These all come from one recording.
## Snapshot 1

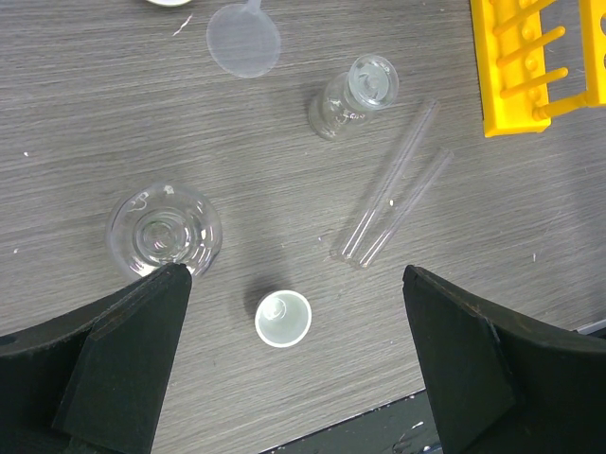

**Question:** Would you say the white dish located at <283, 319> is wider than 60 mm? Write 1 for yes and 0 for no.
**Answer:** 0

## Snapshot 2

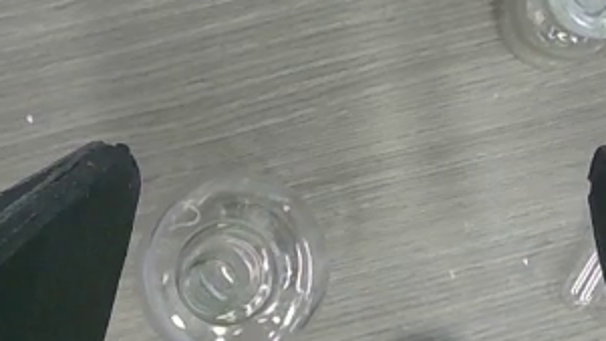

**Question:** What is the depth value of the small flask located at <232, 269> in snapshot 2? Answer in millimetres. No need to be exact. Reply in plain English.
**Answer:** The small flask located at <232, 269> in snapshot 2 sits about 306 mm away.

